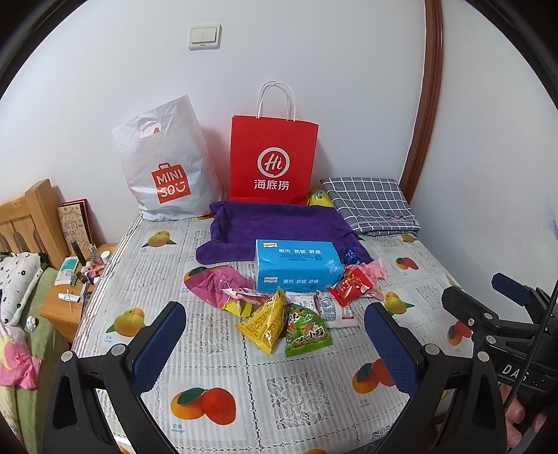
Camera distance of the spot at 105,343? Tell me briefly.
The depth is 227 mm.

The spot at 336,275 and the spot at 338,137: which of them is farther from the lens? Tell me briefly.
The spot at 338,137, it's more distant.

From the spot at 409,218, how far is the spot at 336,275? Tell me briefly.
~498 mm

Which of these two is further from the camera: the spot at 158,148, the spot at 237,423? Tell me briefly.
Probably the spot at 158,148.

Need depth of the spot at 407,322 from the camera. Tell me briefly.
The camera is 335 mm from the spot at 407,322.

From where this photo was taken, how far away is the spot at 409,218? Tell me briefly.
The camera is 665 mm from the spot at 409,218.

